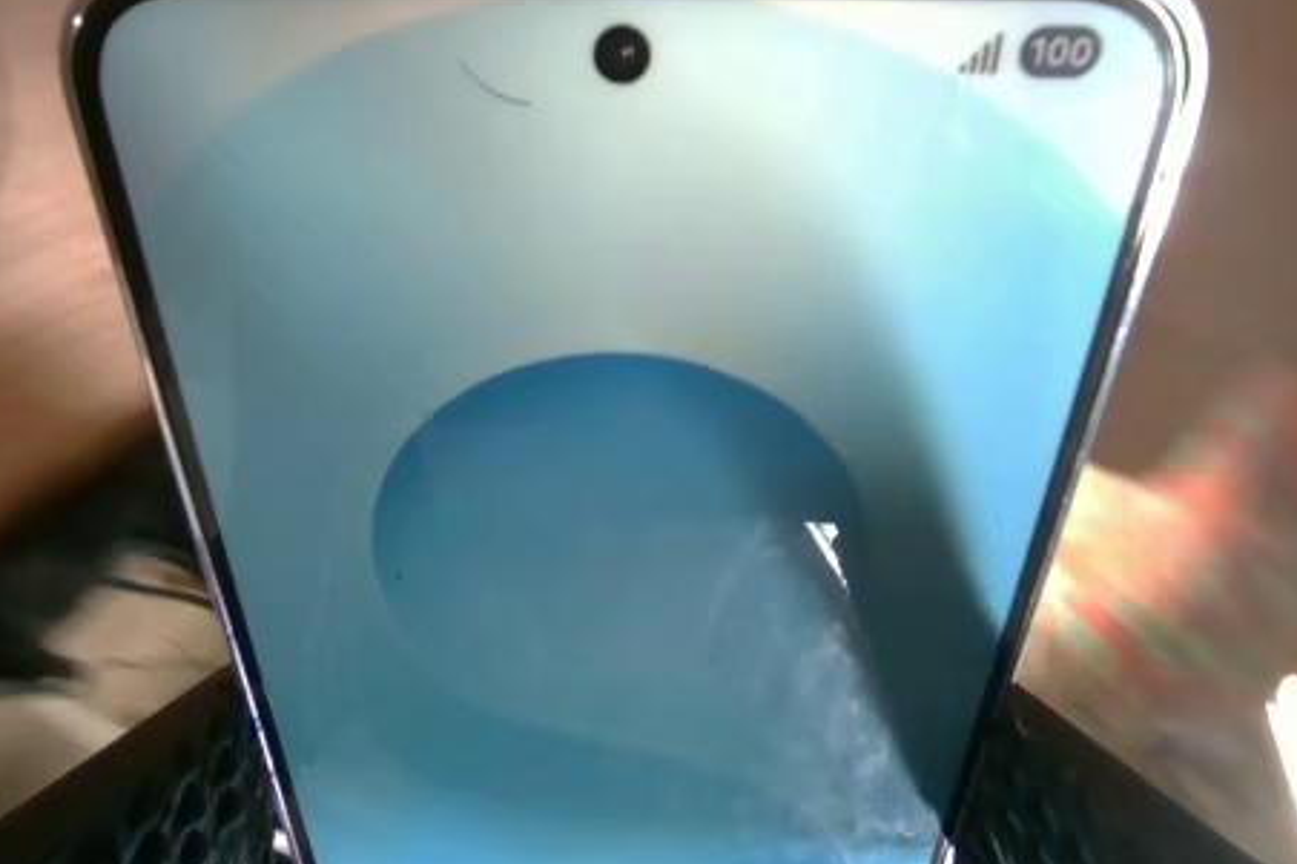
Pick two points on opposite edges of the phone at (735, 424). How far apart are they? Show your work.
Physical size ≈ 7.1 cm
Edge pixels: (164, 424), (1088, 424)
Apparent size = 1088 - 164 = 924 px
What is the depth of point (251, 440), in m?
0.07
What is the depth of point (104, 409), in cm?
45.9
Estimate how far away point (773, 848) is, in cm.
9.4
